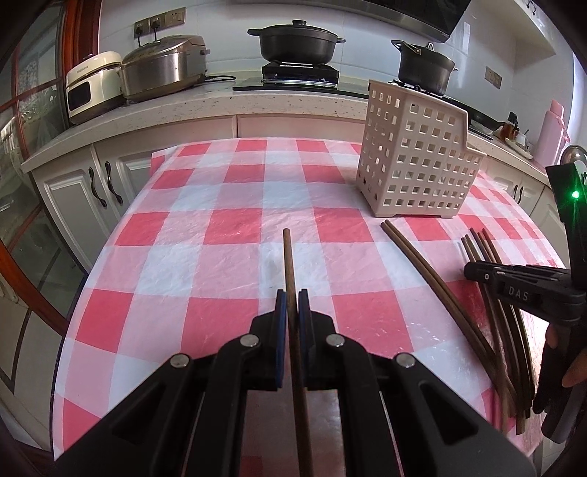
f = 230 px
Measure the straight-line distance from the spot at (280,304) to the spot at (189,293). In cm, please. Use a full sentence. distance from the spot at (280,304) to the spot at (189,293) is roughly 9.7cm
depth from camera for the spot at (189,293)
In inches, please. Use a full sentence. Along the camera's viewing axis, the spot at (189,293) is 6.5in out.
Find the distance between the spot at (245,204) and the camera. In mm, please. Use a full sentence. The spot at (245,204) lies at roughly 254mm from the camera.
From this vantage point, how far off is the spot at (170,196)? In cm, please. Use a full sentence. Seen from the camera, the spot at (170,196) lies at a depth of 26.3cm.
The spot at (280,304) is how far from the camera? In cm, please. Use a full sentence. From where the picture was taken, the spot at (280,304) is about 10.6cm away.
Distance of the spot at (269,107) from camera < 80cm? yes
